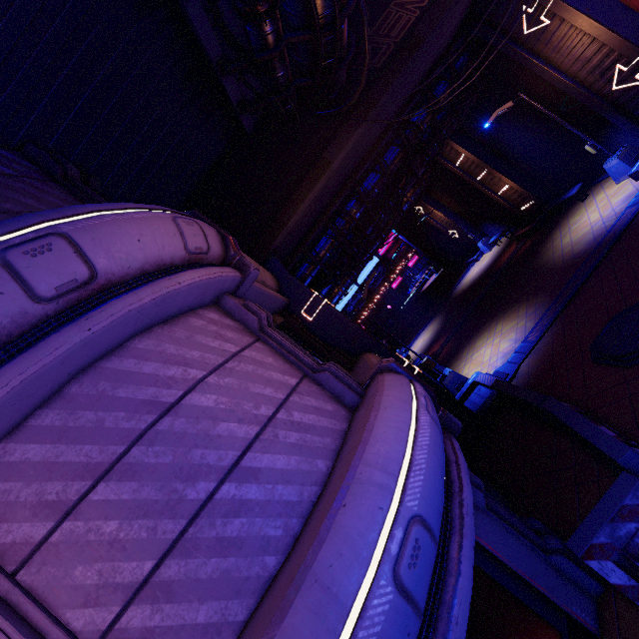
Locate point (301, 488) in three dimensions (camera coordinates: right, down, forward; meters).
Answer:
(-0.22, 1.98, 3.74)

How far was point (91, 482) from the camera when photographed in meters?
3.22

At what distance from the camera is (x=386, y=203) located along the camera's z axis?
50.2ft

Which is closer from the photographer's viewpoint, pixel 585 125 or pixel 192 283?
pixel 192 283

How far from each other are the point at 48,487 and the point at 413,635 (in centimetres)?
363

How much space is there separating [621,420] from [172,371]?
28.0ft

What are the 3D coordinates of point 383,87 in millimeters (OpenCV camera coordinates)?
(2127, -7669, 10555)

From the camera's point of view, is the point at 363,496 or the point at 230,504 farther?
the point at 230,504

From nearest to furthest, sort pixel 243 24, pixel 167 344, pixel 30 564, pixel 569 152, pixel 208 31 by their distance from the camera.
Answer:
1. pixel 30 564
2. pixel 167 344
3. pixel 208 31
4. pixel 243 24
5. pixel 569 152

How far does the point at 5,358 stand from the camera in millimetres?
3049

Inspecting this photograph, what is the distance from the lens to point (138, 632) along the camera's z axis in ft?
9.58

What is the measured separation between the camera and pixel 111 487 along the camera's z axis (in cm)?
324

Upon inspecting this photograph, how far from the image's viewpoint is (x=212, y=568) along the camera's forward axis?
3154mm

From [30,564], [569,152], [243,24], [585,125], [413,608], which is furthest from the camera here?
[569,152]

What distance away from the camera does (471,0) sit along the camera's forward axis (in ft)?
39.7

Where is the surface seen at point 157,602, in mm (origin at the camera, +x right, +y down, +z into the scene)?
(-1521, 2654, 2996)

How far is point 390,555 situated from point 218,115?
1154cm

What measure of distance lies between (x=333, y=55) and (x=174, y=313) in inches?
356

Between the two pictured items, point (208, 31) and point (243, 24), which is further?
point (243, 24)

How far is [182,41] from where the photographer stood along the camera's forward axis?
7453mm

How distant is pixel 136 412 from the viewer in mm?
3561

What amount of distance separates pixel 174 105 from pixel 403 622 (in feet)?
35.6

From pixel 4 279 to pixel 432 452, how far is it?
4808 mm
